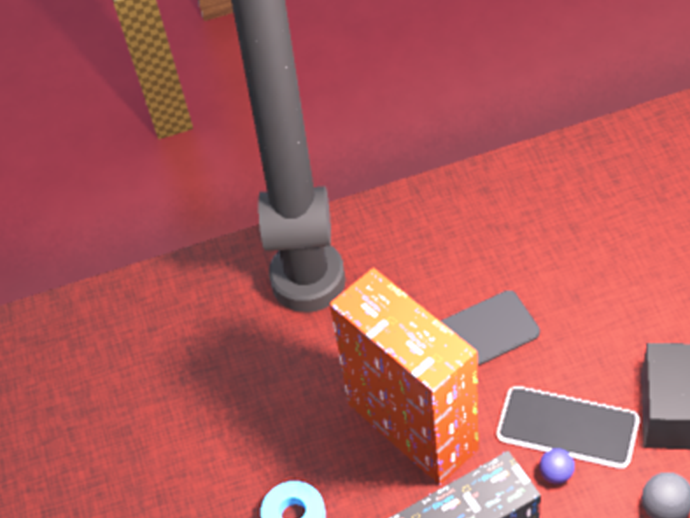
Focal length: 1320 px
> Estimate how far the ball seen at (668,497) lies from point (540,76) in the physical scene. In feet, please. Roughly is fine. Tell me briefly.
5 feet or so.
> How far is the ball seen at (668,497) from me, looking through this camera, in feet? Roughly is fine. Tell me briefly.
5 feet, roughly.
> Estimate the camera's range to point (605,436). In feet, please. Roughly is fine. Answer in a sentence.
It's about 5 feet away.
